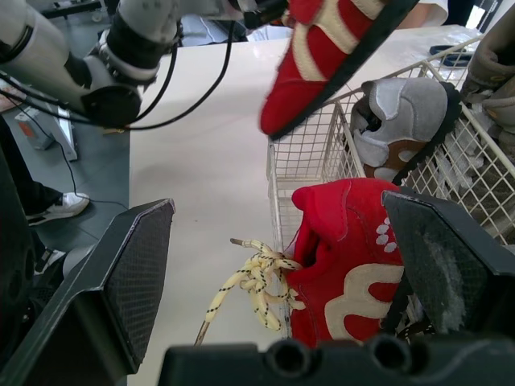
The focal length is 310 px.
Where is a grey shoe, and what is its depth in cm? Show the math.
Position in the image: (403, 117)
Edges: (351, 115), (444, 139)
Apparent size = √((444 - 351)² + (139 - 115)²) = 96 px
Actual size ≈ 7.3 cm
Depth = focal length · actual size / apparent size = 310 · 7.3 / 96 = 23.6 cm
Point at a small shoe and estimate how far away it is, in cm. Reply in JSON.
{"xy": [70, 204], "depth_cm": 129.9}
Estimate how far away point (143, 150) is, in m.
0.444
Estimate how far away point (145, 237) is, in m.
0.077
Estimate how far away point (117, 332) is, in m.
0.063
